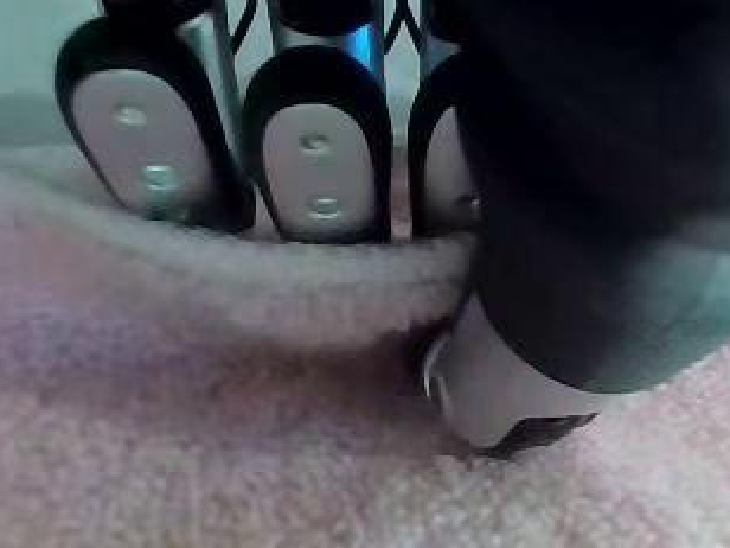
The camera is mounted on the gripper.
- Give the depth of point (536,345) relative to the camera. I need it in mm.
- I'd say 74mm.
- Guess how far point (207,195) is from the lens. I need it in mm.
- Close to 104mm.
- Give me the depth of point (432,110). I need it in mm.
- Maybe 89mm.
